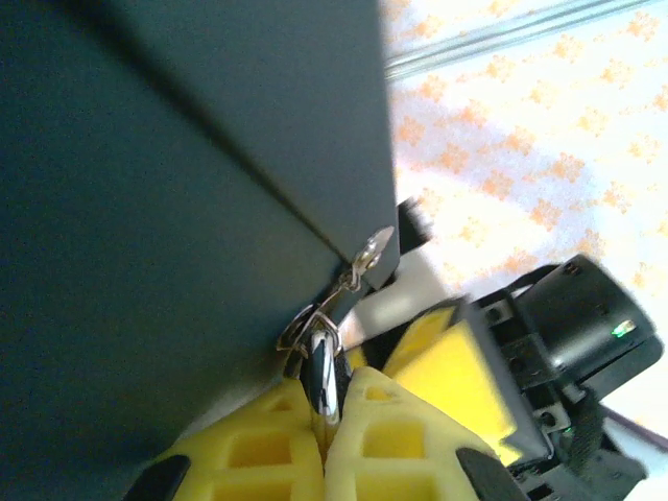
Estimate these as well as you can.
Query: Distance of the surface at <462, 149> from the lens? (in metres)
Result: 0.751
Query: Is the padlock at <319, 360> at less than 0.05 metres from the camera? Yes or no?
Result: No.
